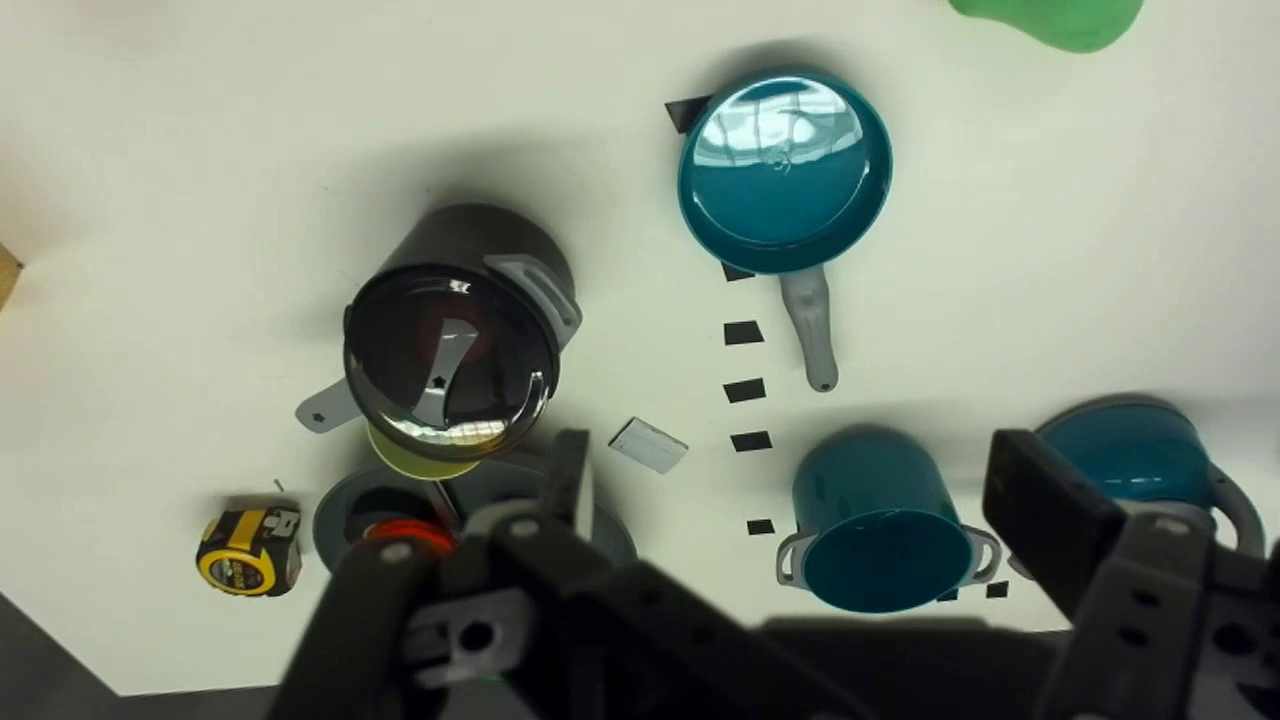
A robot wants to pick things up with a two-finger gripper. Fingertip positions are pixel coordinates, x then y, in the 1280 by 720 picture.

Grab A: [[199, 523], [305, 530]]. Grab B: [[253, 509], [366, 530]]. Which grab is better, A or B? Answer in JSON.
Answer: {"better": "A", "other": "finger_hits_object"}

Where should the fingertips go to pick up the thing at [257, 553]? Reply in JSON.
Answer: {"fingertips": [[196, 524], [310, 546]]}

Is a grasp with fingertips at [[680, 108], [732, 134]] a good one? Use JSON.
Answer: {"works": true}

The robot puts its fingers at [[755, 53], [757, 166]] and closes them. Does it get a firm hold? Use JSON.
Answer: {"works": true}

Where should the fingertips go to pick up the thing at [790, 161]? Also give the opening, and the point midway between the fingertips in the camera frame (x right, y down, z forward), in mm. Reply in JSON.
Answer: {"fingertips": [[756, 173], [901, 123]], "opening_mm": 81, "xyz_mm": [103, -118, 407]}

